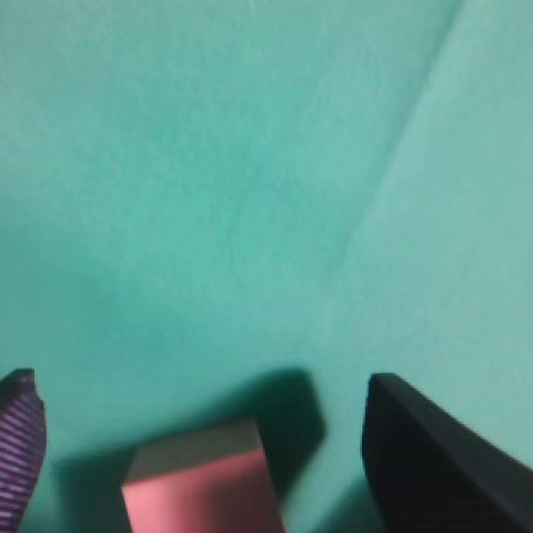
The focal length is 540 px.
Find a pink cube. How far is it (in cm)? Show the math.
Position in the image: (201, 482)
Edges: (127, 506), (269, 475)
Size in pixels = √((269 - 127)² + (506 - 475)²) = 145 px
True size ≈ 3.0 cm
Distance from the camera = focal length × true size / size in pixels = 540 × 3.0 / 145 = 11.2 cm
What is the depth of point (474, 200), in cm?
14.3
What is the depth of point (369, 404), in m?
0.099
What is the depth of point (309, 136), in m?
0.146
